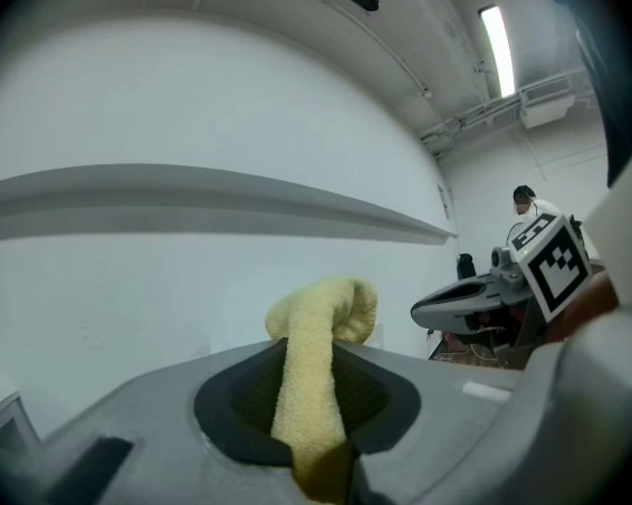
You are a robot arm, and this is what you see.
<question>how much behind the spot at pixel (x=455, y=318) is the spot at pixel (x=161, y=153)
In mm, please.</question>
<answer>188 millimeters</answer>
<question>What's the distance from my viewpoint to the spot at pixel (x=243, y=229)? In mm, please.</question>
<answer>602 millimeters</answer>
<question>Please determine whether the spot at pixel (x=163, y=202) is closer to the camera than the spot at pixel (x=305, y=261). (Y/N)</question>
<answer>Y</answer>
